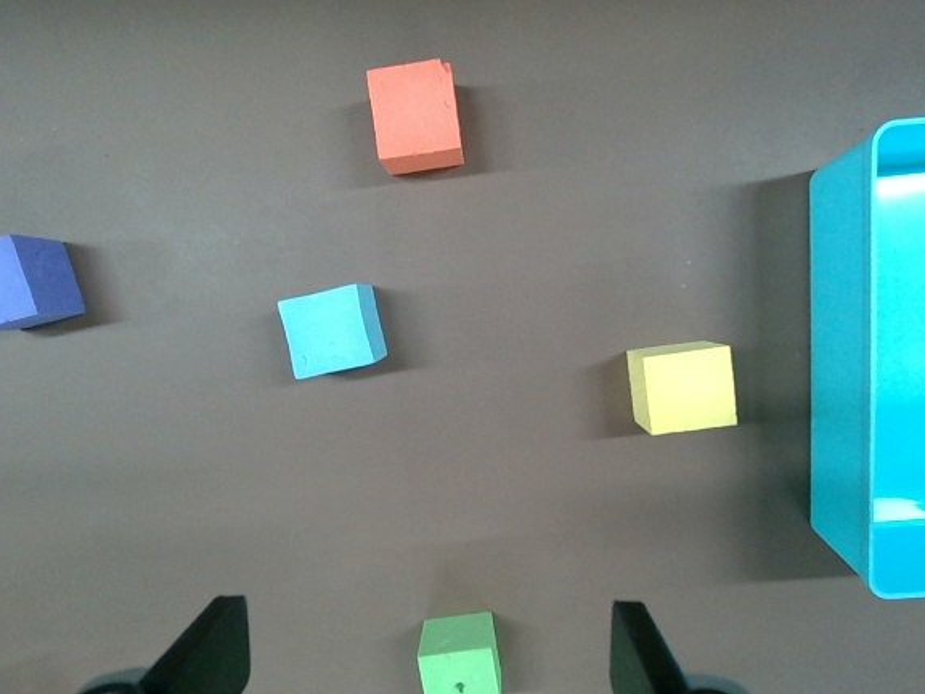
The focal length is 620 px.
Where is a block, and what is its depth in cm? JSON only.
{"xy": [413, 100], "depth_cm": 43.8}
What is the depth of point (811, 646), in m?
0.55
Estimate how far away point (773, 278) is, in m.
0.51
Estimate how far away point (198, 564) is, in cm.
55.4
